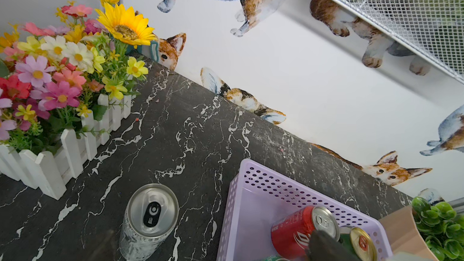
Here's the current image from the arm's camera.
To grasp the white flower box at [45, 170], the jaws have to slide left.
The red can lies roughly 32cm from the fingertips.
The remaining forward travel before the fingers are even with the white flower box at [45, 170] is 14cm.
